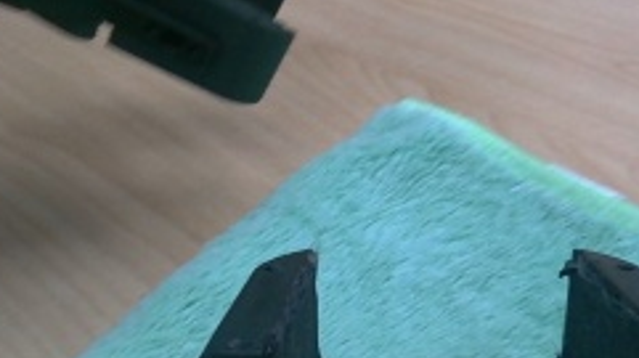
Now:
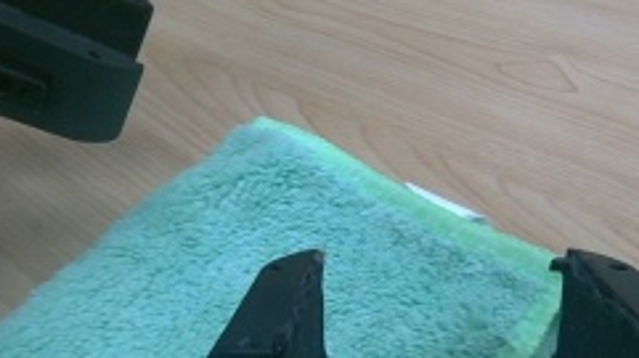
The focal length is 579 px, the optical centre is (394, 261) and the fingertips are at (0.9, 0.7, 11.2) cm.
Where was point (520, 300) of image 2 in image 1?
out of view
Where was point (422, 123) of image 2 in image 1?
[551, 113]
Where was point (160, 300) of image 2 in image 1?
[325, 258]
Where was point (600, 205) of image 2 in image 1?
out of view
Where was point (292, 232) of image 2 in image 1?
[445, 203]
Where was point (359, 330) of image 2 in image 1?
[516, 293]
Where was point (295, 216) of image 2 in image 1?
[447, 189]
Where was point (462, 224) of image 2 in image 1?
[611, 203]
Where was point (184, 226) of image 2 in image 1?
[344, 192]
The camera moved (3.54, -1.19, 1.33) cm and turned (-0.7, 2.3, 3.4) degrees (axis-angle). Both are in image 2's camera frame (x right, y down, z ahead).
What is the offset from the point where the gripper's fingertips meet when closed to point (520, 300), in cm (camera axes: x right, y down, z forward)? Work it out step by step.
Match in image 1: out of view, so can't triangulate
Depth ≈ 12.2 cm
Right of the camera = (x − centre x) × depth / focal length = (520 − 394) × 12.2 / 579 = 2.7 cm
Down from the camera = (y − centre y) × depth / focal length = (300 − 261) × 12.2 / 579 = 0.8 cm
Offset = (right, down, depth) − fingertips = (2.7, 0.8, 12.2) − (0.9, 0.7, 11.2) = (1.8, 0.1, 1.0) cm
Between the fingers? maybe
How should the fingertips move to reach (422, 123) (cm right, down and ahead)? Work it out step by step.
Match in image 1: (551, 113)
Lens distortion: small
Corrected for the turn = (551, 113) rotated by (0.7, -2.3, -3.4) degrees = (518, 99)
Parallax in x = 518 − 422 = 96 px
Pixels from centre = 518 − 394 = 124 px
Depth = (focal length × move right − pixels from centre × move ahead) / parallax = (579 × 3.54 − 124 × 1.33) / 96 = (2049.66 − 164.92) / 96 = 1884.74 / 96 = 19.6 cm
Right of the camera = (x − centre x) × depth / focal length = (422 − 394) × 19.6 / 579 = 0.9 cm
Down from the camera = (y − centre y) × depth / focal length = (123 − 261) × 19.6 / 579 = -4.7 cm
Offset = (right, down, depth) − fingertips = (0.9, -4.7, 19.6) − (0.9, 0.7, 11.2) = (0.0, -5.4, 8.4) cm
Between the fingers? no
